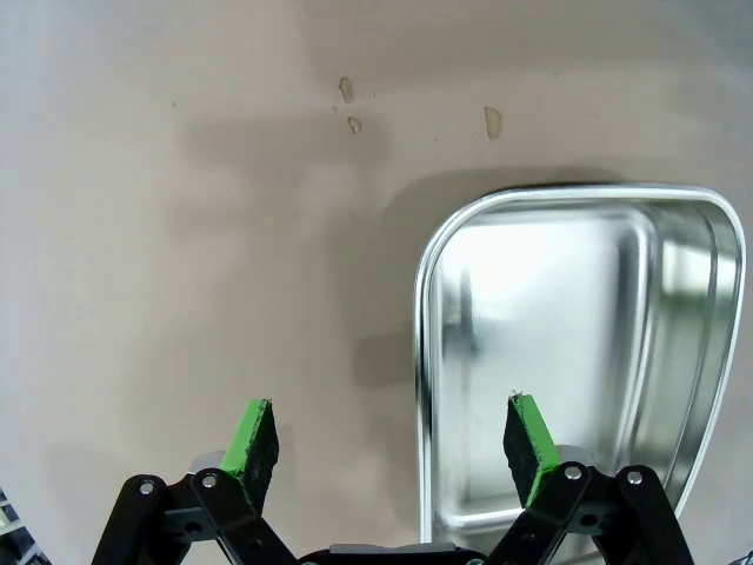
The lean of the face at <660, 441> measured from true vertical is 58°.
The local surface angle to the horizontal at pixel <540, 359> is 1°.
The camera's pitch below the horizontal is 76°.
